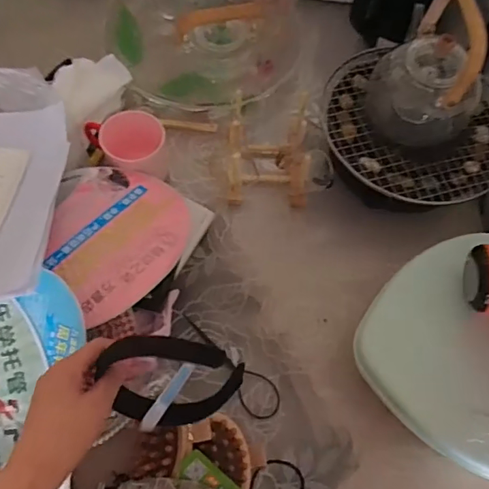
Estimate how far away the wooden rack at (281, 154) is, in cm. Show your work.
Edge pixels: (302, 93), (302, 207)
Real span ≈ 16.3 cm
Apparent span = 207 − 93 = 114 px
Focal length ≈ 480 px
Distance from the camera = focal length × real span / apparent span = 480 × 16.3 / 114 = 68.6 cm
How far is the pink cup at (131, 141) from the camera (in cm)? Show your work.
Edge pixels: (84, 127), (167, 149)
Real span ≈ 11.7 cm
Apparent span = √((167 − 84)² + (149 − 127)²) = 86 px
Distance from the camera = focal length × real span / apparent span = 480 × 11.7 / 86 = 65.3 cm
